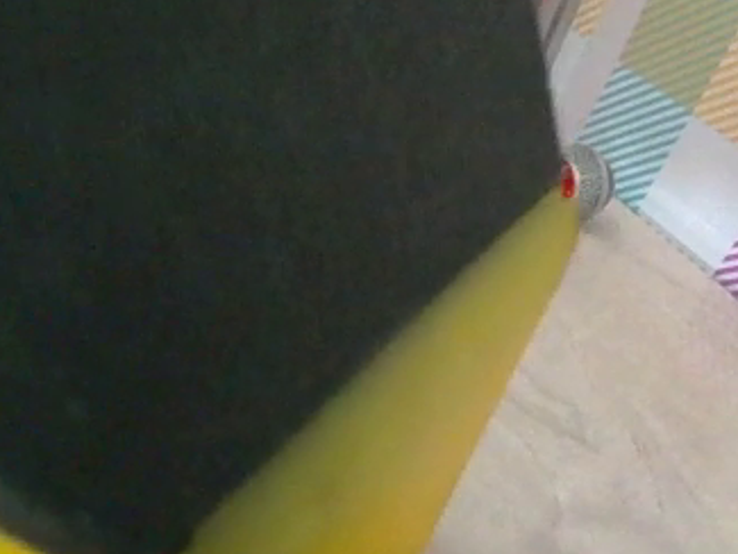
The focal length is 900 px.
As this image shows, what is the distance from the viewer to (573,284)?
1.743ft

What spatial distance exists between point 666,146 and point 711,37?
0.277 feet

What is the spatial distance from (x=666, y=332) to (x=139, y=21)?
0.520 meters

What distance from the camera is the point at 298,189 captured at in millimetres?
40

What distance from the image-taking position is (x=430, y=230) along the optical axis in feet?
0.153

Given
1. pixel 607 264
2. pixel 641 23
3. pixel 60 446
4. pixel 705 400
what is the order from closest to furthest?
pixel 60 446
pixel 705 400
pixel 607 264
pixel 641 23

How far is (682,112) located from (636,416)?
1.039ft

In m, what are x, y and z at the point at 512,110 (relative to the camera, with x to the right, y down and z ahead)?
(0.008, -0.010, 0.052)

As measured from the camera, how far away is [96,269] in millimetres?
33

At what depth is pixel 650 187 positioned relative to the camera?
2.244 feet

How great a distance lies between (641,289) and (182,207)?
552mm

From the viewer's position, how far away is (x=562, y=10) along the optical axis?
2.442ft

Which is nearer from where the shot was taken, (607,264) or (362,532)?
(362,532)

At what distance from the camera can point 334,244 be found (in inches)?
1.63

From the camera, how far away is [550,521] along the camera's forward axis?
0.349 metres

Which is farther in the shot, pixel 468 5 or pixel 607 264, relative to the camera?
pixel 607 264

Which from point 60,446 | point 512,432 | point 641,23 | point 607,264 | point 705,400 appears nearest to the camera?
point 60,446

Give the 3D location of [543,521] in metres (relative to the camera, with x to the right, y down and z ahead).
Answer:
(0.070, 0.098, 0.347)

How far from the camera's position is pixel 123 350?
0.109 ft

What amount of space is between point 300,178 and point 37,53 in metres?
0.012

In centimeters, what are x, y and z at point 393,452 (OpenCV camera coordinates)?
(0.1, 0.9, 4.5)

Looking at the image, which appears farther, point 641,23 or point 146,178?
point 641,23
